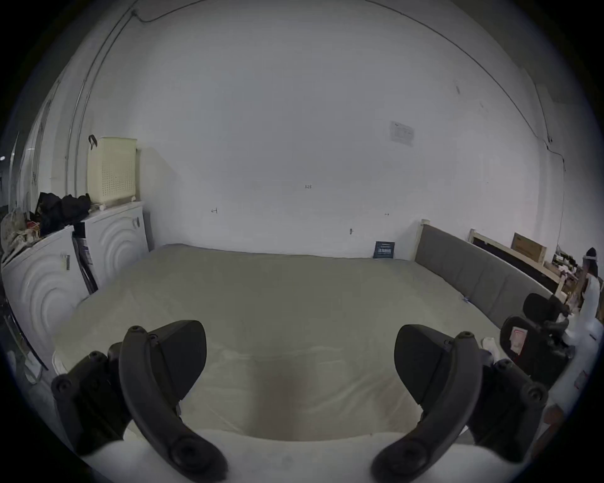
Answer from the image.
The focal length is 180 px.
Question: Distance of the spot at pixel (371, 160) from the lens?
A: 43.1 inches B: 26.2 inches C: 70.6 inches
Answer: A

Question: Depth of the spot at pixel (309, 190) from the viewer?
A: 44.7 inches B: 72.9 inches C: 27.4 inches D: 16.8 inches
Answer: A

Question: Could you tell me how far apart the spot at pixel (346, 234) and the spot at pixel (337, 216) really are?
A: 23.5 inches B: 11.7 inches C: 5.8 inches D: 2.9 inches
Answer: C

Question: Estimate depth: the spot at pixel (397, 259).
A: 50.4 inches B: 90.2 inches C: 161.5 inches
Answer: A

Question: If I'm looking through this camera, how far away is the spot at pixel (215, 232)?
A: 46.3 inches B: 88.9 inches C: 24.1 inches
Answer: A

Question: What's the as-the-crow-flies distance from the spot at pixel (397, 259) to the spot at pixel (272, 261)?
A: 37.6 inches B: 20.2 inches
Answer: A

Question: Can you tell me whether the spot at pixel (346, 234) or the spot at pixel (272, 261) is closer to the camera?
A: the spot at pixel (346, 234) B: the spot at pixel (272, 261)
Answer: B

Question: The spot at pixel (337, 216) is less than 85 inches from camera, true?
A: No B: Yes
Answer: B

